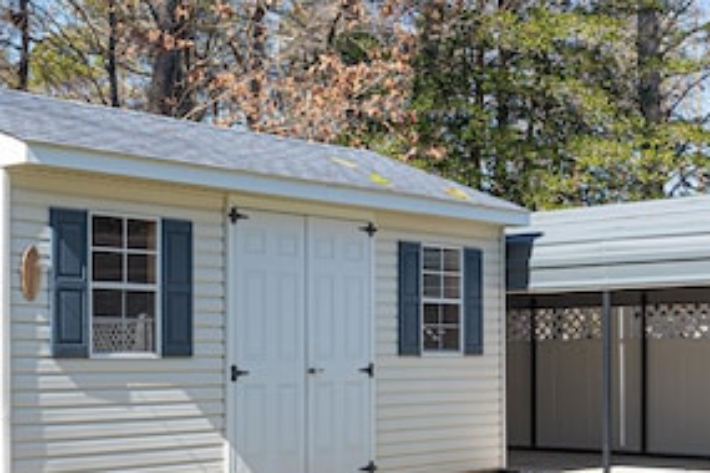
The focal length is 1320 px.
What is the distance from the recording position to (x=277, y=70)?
65.5 ft

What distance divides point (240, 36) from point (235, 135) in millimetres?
8840

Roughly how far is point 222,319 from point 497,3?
43.4 ft

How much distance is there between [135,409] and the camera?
8783 millimetres

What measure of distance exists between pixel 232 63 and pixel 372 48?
2.07 meters

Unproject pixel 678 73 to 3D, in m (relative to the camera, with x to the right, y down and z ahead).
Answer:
(4.98, -2.49, 21.34)

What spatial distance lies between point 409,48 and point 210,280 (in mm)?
11331

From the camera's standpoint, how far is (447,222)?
11845mm

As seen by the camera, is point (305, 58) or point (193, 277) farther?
point (305, 58)

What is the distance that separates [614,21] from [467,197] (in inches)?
380

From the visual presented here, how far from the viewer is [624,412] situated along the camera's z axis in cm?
1504

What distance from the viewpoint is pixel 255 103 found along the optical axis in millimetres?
18891

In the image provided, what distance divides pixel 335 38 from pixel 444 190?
8439 millimetres

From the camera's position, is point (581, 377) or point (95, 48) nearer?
point (581, 377)

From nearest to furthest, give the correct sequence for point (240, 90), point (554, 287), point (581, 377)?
point (554, 287) → point (581, 377) → point (240, 90)

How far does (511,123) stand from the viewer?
21483 mm

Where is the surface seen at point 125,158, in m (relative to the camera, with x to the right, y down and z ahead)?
(-1.49, -0.51, 8.57)

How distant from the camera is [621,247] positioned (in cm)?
1199

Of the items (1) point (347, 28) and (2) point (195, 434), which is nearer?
(2) point (195, 434)

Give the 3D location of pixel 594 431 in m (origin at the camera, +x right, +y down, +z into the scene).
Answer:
(2.75, 2.26, 15.40)

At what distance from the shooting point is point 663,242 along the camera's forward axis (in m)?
11.7

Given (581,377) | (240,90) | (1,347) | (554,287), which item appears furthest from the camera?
(240,90)

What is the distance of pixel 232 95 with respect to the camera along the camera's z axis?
18.9 metres
